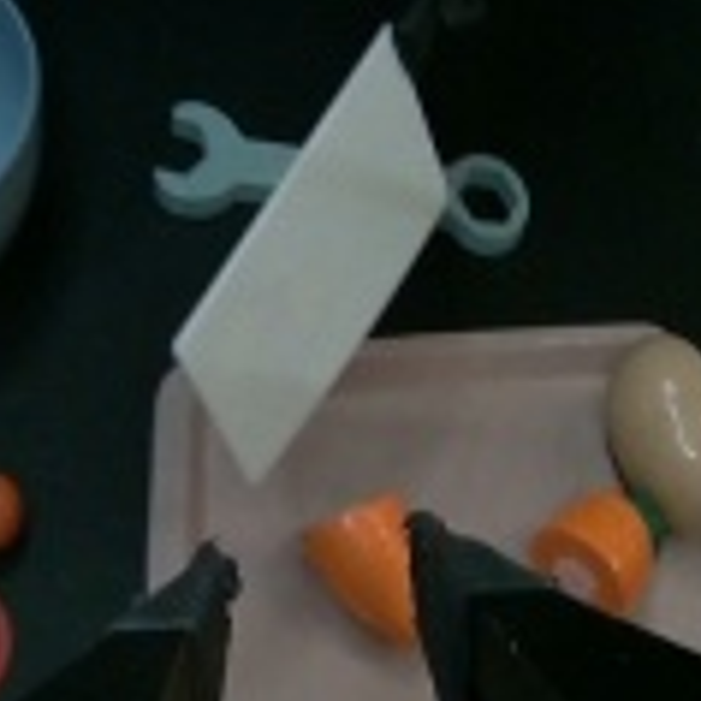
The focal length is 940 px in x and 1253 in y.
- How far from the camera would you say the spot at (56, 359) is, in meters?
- Approx. 0.360 metres.
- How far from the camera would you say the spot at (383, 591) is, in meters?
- Approx. 0.311 metres.
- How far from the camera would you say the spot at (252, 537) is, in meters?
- Approx. 0.334 metres.
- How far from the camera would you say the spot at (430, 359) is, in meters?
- Approx. 0.368 metres.
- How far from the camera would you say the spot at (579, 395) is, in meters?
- Approx. 0.375 metres.
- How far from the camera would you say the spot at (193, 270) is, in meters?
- Approx. 0.388 metres.
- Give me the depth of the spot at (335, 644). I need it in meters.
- Approx. 0.321 metres.
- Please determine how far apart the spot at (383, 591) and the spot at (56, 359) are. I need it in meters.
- Approx. 0.147 metres.
